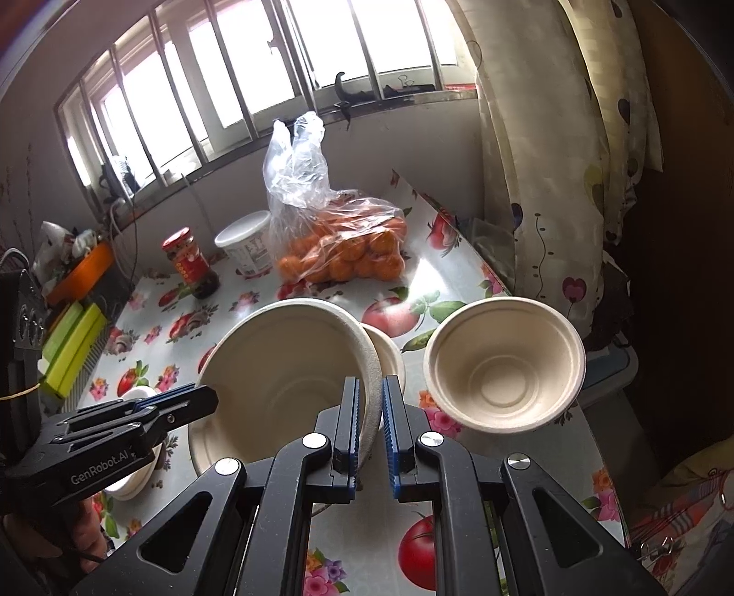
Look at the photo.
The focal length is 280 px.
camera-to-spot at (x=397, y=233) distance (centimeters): 37.6
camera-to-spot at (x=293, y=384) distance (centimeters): 18.4
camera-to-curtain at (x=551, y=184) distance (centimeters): 30.4
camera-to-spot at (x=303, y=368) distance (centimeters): 18.1
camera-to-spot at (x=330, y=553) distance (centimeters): 15.9
